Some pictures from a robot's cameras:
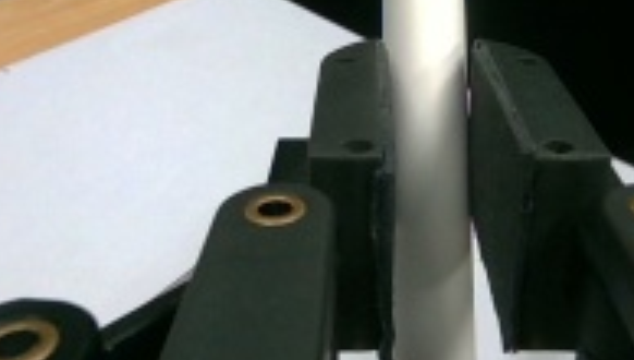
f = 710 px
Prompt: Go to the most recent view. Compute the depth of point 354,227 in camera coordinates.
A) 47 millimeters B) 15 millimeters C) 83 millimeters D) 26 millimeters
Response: C) 83 millimeters

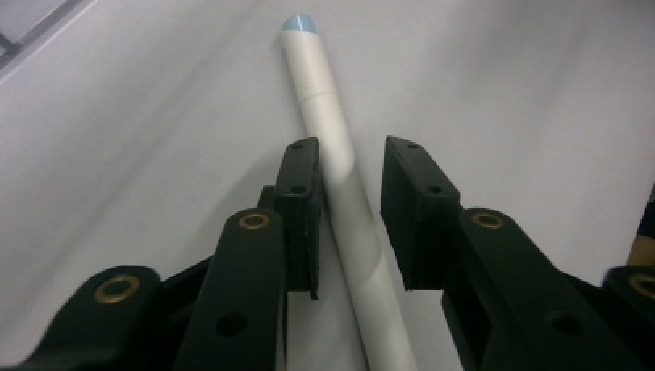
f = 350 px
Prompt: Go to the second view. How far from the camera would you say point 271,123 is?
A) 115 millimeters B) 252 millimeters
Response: A) 115 millimeters

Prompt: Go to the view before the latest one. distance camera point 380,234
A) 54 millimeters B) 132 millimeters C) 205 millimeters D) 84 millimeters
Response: D) 84 millimeters

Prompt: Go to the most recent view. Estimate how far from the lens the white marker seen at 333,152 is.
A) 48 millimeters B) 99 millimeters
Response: B) 99 millimeters

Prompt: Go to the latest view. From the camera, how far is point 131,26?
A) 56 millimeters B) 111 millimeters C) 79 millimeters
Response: B) 111 millimeters

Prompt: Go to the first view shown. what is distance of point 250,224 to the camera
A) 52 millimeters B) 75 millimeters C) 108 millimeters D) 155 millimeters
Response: B) 75 millimeters

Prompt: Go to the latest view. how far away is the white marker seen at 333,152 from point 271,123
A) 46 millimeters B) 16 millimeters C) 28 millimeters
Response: C) 28 millimeters

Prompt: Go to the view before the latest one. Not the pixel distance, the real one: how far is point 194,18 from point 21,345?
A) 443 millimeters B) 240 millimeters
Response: A) 443 millimeters

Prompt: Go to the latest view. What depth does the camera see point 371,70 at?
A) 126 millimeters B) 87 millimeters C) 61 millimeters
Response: A) 126 millimeters

